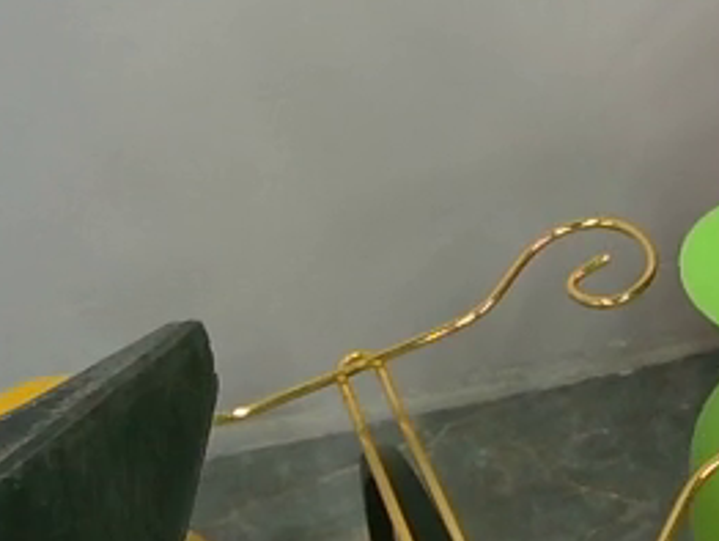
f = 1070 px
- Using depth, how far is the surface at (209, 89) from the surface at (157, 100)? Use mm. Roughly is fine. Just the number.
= 24
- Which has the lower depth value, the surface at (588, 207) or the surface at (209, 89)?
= surface at (209, 89)
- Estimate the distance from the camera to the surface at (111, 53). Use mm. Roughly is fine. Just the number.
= 488
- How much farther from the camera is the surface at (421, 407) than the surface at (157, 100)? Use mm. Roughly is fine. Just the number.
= 176
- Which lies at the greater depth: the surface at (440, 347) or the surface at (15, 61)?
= surface at (440, 347)
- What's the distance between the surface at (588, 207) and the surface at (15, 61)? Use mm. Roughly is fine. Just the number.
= 299
